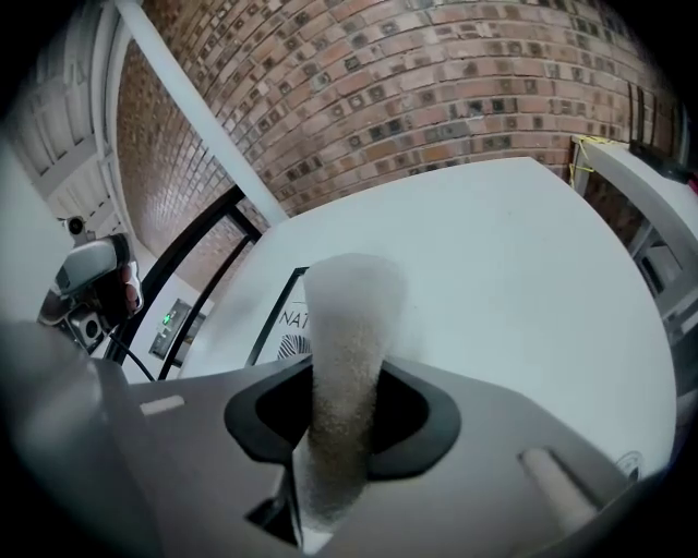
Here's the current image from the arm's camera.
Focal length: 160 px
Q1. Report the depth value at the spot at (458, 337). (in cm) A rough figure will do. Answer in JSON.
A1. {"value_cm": 12}

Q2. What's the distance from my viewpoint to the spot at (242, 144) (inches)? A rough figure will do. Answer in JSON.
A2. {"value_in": 22}

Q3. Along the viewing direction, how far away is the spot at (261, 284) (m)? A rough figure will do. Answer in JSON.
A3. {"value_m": 0.31}

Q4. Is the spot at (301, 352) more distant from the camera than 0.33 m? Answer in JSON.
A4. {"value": false}

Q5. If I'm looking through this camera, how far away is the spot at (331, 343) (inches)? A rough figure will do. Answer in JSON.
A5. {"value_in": 3}

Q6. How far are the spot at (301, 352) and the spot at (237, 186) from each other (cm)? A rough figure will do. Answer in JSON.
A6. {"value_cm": 87}

